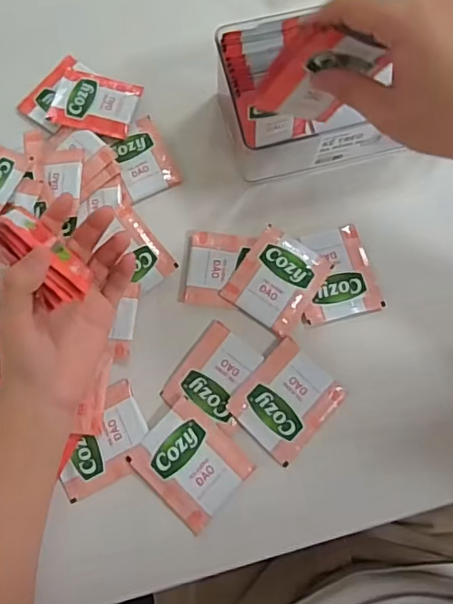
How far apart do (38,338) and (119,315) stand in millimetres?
91

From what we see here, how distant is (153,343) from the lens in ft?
1.412

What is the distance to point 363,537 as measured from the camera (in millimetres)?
516

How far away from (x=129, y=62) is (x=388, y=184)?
273 mm

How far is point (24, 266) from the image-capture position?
1.068 feet

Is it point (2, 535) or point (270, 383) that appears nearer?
point (2, 535)

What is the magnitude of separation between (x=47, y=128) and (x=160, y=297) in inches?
7.70

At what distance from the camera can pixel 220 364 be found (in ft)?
1.404

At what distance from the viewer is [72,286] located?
0.342 metres

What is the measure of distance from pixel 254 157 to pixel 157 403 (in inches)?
9.06

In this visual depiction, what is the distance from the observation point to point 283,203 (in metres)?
0.460

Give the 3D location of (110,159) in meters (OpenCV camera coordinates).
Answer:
(-0.106, -0.130, 0.457)

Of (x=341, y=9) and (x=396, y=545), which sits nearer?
(x=341, y=9)

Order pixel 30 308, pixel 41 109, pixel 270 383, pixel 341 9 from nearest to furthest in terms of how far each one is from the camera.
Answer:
pixel 341 9 < pixel 30 308 < pixel 270 383 < pixel 41 109

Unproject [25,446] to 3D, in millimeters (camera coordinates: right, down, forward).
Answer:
(-138, 97, 358)

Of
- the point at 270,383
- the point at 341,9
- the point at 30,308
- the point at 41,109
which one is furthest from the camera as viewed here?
the point at 41,109

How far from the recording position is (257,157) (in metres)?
0.468

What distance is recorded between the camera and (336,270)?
44.7 cm

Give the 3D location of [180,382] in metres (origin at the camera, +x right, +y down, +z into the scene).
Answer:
(-0.038, 0.062, 0.424)

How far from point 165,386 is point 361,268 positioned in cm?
19.0

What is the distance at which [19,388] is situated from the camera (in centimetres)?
35.1

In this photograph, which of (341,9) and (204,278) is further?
(204,278)
